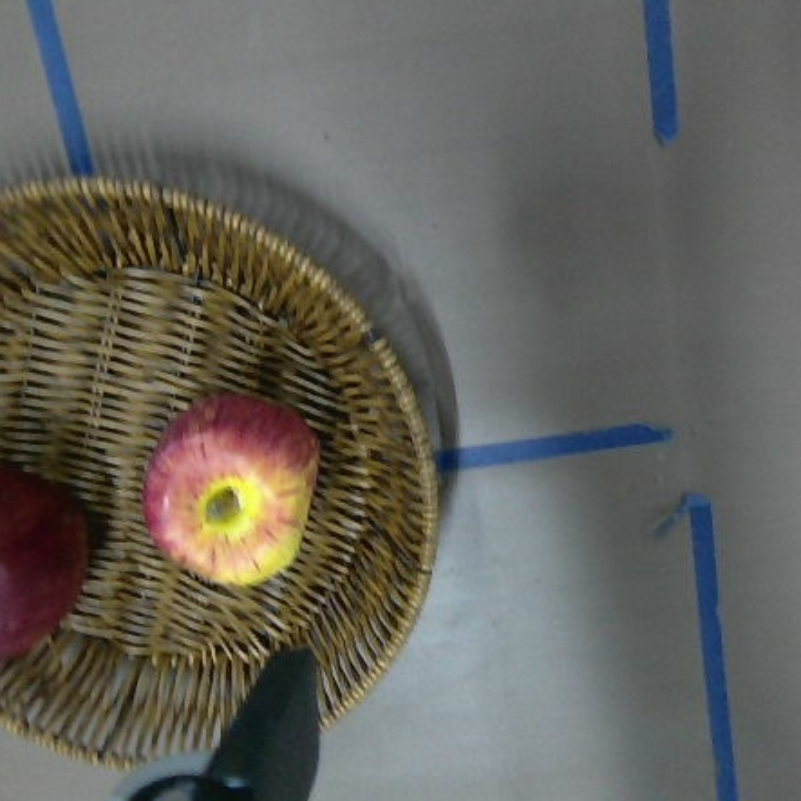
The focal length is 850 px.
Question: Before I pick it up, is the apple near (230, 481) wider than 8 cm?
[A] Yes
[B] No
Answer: B

